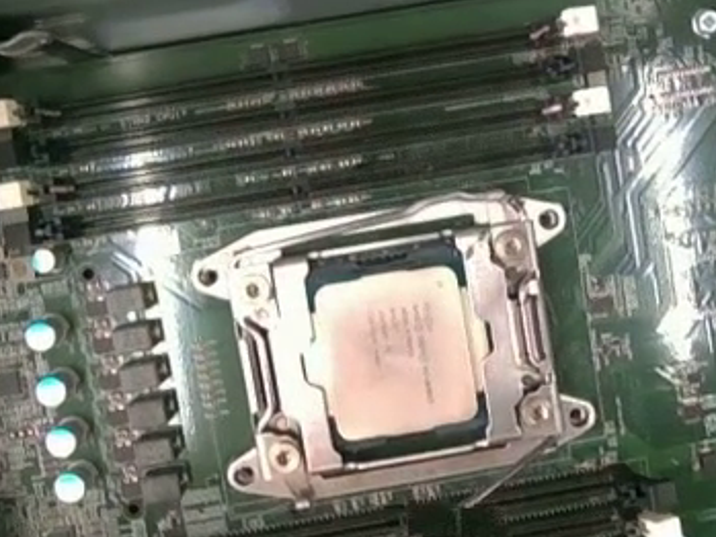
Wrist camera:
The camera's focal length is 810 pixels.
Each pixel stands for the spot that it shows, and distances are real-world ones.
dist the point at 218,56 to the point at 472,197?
7.9 cm
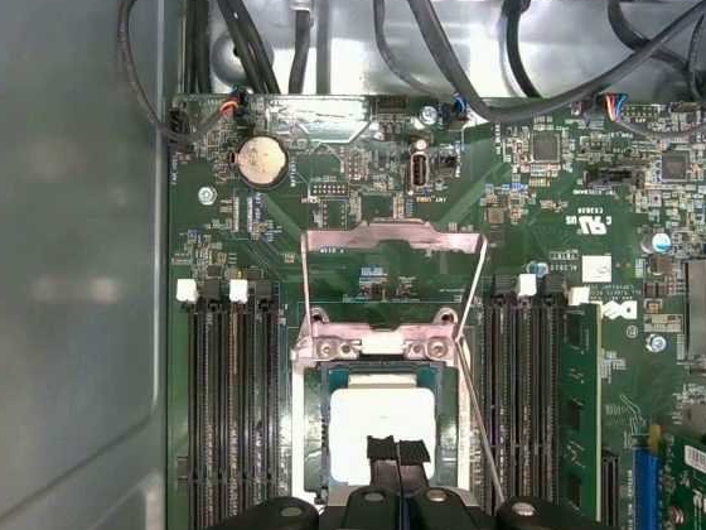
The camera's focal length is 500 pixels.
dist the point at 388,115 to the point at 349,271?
7.0 cm
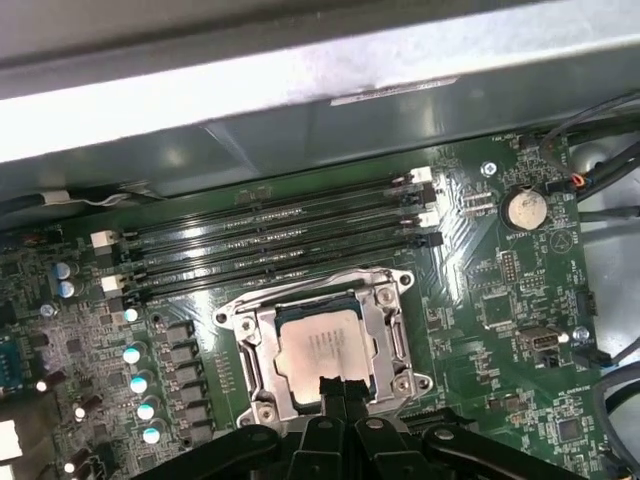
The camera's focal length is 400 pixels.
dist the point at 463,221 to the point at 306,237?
8.1 cm
